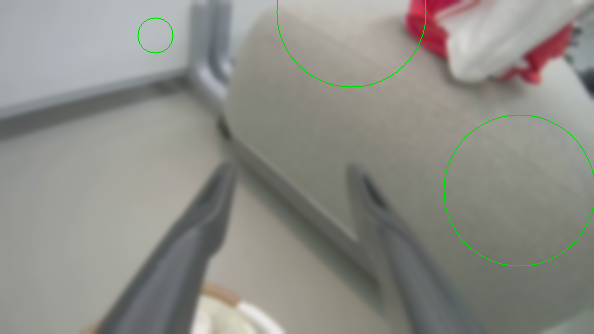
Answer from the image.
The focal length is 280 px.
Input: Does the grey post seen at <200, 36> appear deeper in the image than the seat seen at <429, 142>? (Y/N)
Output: Y
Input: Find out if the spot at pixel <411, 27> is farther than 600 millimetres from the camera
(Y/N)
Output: N
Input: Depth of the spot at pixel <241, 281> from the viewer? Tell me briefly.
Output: Somewhere near 424 millimetres.
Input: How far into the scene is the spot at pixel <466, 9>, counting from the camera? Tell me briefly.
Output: Close to 297 millimetres.
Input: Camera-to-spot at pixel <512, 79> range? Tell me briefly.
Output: Approximately 340 millimetres.
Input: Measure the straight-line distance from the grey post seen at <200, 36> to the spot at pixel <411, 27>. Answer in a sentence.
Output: That's roughly 441 millimetres.
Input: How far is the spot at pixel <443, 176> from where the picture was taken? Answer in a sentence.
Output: Its depth is about 298 millimetres.
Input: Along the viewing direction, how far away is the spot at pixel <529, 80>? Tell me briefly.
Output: Roughly 324 millimetres from the viewpoint.
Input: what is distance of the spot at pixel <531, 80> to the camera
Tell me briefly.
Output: Estimated at 321 millimetres.
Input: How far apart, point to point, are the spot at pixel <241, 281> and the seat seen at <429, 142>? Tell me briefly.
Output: About 328 millimetres apart.
